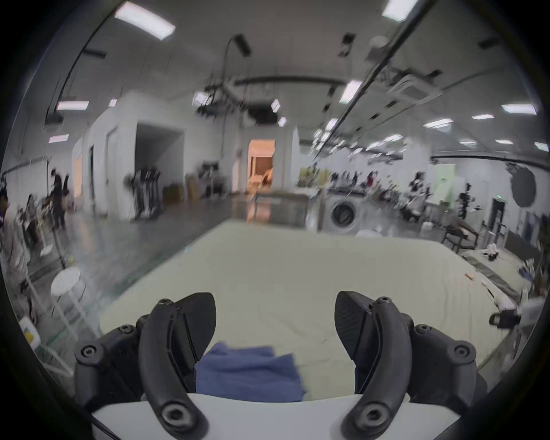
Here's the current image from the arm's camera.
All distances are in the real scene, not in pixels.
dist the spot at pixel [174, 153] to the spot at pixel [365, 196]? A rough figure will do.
Approximately 5.7m.

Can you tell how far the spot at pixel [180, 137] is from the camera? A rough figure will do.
Approximately 4.4m.

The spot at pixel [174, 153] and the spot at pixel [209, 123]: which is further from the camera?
The spot at pixel [209, 123].

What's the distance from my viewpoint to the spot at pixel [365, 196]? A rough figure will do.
Approximately 2.1m.

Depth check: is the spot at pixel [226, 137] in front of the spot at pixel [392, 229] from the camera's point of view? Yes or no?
No.

